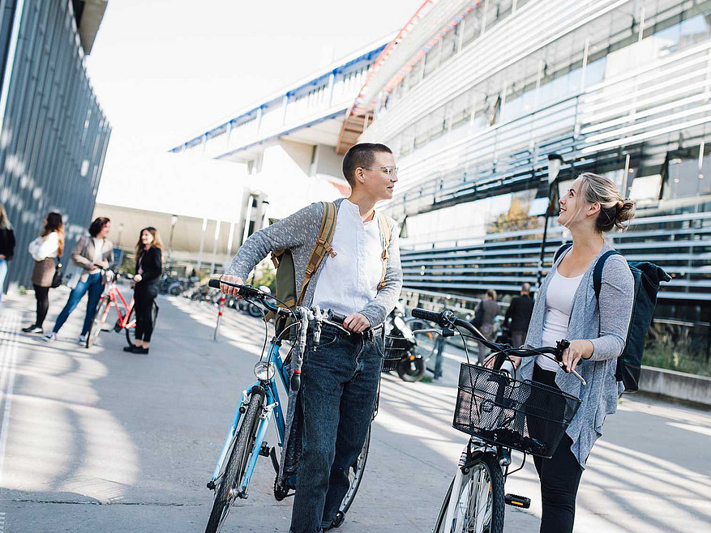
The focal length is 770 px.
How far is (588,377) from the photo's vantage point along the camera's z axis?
2.86 m

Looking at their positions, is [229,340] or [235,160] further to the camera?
[235,160]

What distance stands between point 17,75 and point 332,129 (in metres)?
35.4

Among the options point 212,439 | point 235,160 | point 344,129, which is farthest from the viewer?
point 235,160

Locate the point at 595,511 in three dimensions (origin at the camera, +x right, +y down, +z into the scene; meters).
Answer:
(1.56, 1.59, 4.93)

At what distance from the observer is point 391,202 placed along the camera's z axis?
32.3 meters

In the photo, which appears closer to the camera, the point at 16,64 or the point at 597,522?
the point at 597,522

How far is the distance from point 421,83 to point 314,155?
25366 millimetres

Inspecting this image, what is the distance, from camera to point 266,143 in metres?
54.5

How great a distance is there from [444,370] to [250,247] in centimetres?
1218

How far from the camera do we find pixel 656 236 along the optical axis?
14808 millimetres

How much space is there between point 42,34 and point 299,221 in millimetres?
13990

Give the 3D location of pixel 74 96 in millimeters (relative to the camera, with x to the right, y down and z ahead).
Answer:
(-7923, -4783, 21777)

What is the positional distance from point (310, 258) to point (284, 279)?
0.54ft

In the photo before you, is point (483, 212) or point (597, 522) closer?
point (597, 522)

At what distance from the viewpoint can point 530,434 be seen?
8.85ft

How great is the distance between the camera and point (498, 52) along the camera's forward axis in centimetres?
2148

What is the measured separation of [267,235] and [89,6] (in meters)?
18.7

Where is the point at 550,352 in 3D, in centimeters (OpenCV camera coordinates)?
(68, 30, 267)

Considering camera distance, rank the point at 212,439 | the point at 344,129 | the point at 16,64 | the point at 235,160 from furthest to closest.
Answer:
the point at 235,160
the point at 344,129
the point at 16,64
the point at 212,439

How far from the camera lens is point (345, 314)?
3.33 meters

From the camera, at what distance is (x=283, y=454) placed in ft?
11.0

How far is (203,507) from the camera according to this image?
3.95 metres
